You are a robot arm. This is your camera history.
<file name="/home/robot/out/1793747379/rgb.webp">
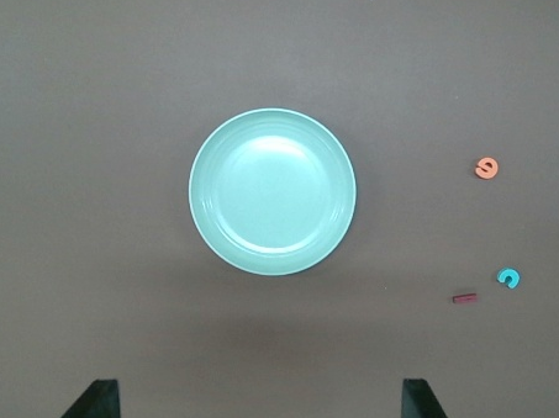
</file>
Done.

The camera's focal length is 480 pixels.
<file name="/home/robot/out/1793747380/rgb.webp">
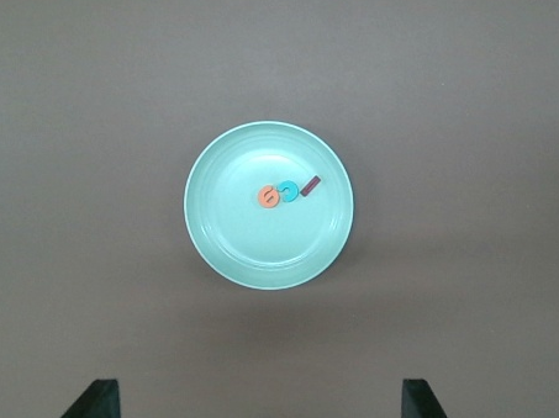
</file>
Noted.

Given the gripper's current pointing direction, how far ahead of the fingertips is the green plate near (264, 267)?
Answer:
~16.2 inches
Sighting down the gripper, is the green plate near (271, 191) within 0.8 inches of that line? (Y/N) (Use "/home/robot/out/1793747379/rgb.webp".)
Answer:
N
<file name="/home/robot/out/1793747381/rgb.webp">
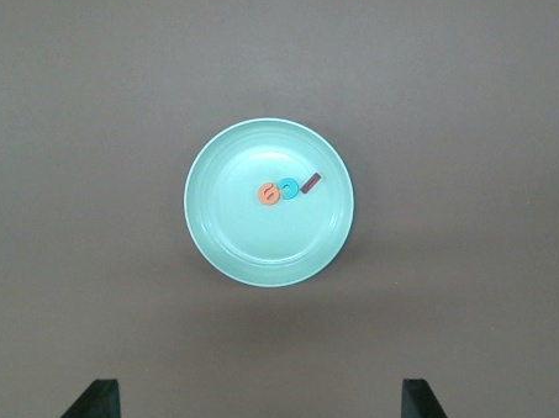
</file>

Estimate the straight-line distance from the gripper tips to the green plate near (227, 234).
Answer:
~16.5 inches
